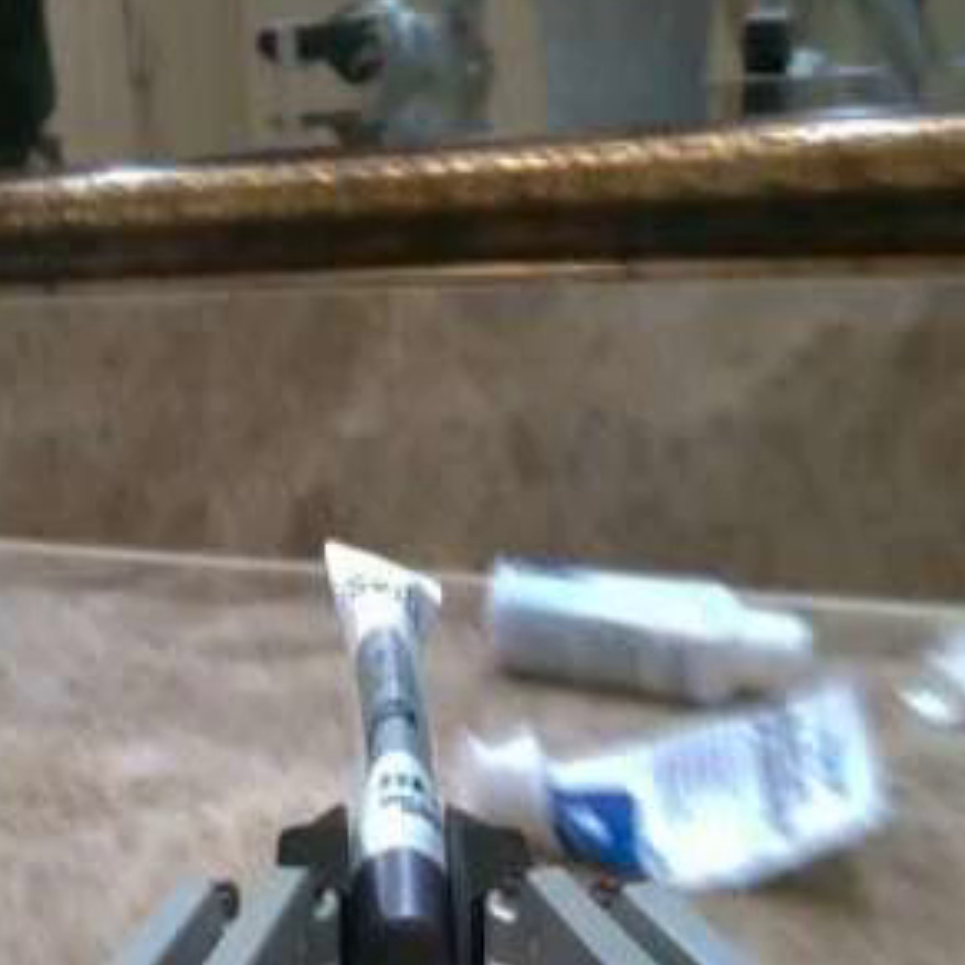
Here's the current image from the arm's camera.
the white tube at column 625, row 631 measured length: 14 cm.
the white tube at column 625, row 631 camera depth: 47 cm.
